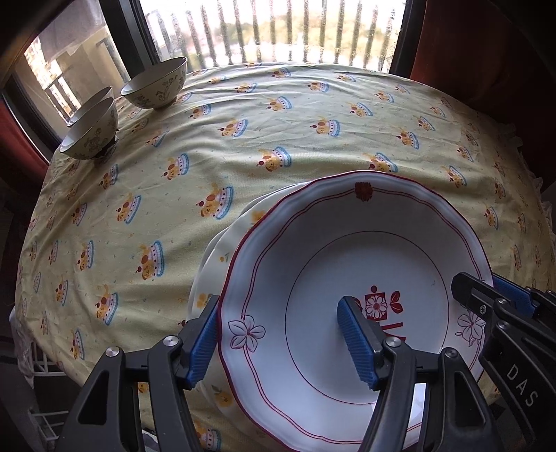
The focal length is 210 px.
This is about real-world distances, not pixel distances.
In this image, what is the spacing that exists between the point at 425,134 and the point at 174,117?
0.38 m

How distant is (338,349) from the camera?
0.11 m

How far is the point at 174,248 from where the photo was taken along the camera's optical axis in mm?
182

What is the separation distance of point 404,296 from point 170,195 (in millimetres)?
234

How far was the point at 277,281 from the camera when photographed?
11.6 cm

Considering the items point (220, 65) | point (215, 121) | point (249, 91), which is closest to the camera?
point (215, 121)

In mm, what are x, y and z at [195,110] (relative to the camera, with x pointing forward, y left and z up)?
(259, 127, 200)

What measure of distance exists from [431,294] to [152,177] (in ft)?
0.98

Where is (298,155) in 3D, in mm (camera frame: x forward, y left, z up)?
(211, -19, 91)

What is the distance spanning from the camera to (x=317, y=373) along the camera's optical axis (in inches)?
4.21

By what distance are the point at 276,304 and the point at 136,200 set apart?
20.7 cm

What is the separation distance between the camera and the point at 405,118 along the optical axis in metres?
0.24

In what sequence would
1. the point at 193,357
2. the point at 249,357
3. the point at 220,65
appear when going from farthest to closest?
the point at 220,65 > the point at 249,357 > the point at 193,357

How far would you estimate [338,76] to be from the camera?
287mm

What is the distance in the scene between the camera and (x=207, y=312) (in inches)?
3.79

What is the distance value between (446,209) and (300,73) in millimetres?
342

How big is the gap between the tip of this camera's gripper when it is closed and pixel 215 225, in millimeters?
95

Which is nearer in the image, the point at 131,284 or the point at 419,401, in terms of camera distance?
the point at 419,401

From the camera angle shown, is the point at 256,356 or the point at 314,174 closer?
the point at 256,356

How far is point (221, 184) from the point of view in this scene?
8.04 inches

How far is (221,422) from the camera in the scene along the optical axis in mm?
126

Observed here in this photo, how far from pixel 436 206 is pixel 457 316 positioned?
7.8cm

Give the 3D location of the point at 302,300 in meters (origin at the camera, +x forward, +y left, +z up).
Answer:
(0.121, -0.013, -0.034)

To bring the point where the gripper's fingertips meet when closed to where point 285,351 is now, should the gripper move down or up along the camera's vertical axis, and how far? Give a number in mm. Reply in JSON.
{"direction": "down", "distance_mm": 26}

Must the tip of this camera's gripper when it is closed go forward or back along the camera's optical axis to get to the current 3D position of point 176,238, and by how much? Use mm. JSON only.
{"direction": "forward", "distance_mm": 55}

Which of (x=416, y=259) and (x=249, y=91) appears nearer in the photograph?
(x=416, y=259)

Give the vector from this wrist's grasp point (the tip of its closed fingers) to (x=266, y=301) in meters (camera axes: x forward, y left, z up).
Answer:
(-0.019, 0.007, 0.003)
